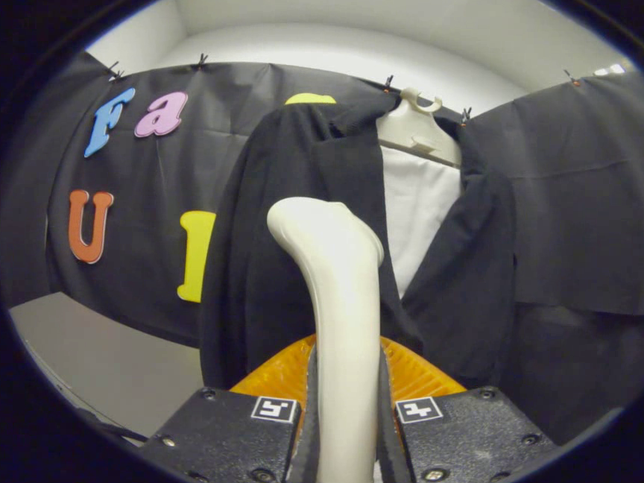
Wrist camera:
The distance from the white shirt located at (417, 209) to the spot at pixel (227, 88) is 88.6 centimetres.
The nearer to the camera, of the cream-white garment steamer located at (339, 320) and the white shirt located at (417, 209), is the cream-white garment steamer.
Along the camera's viewing axis, the spot at pixel (513, 343) is 42.1 centimetres out.
Seen from the camera, the black jacket located at (265, 174) lies at a depth of 23.7 centimetres.
By my estimate, the spot at pixel (168, 132) is 63.5 centimetres from the camera.
The black jacket located at (265, 174) and the cream-white garment steamer located at (339, 320) sit about 19.0 centimetres from each other.
Measured from the camera, the farther of the spot at pixel (182, 98) and the spot at pixel (454, 226) is the spot at pixel (182, 98).
